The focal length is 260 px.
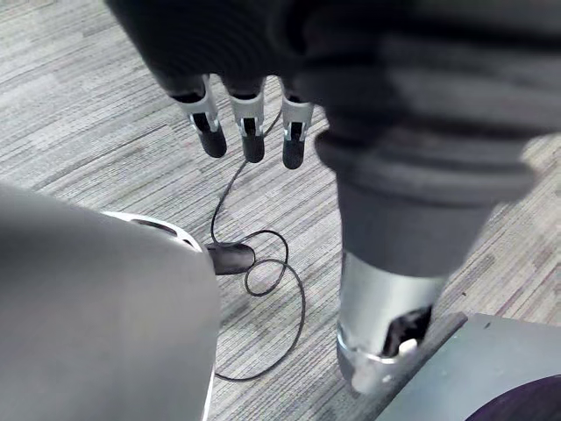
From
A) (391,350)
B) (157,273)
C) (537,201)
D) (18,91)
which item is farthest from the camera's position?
(537,201)

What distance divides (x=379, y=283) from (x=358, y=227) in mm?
37

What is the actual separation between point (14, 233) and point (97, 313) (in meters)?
0.040

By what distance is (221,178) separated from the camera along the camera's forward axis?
0.559 m

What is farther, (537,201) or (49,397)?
(537,201)

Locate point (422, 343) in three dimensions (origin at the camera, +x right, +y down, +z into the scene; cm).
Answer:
(30.3, 27.5, 58.5)

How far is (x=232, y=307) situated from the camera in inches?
20.47

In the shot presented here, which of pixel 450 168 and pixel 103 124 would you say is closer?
pixel 450 168

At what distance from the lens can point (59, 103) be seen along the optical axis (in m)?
0.516

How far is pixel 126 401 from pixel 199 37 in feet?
0.398

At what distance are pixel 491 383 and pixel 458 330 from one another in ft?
0.543

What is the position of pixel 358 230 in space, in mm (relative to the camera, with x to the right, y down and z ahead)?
(18, 3, 66)

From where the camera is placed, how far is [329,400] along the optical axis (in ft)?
1.719

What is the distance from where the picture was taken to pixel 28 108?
0.504 meters

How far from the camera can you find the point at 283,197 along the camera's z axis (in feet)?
1.900

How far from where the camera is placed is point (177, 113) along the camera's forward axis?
0.560m

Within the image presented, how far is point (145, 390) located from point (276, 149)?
21.25 inches

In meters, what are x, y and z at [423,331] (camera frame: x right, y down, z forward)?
(0.057, 0.046, 0.109)

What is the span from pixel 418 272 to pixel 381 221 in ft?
0.052

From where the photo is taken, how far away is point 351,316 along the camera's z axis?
0.110 metres

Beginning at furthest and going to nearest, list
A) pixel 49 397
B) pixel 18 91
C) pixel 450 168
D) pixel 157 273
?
1. pixel 18 91
2. pixel 157 273
3. pixel 49 397
4. pixel 450 168

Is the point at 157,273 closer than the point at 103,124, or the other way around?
the point at 157,273

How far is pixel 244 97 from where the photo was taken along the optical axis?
0.139m
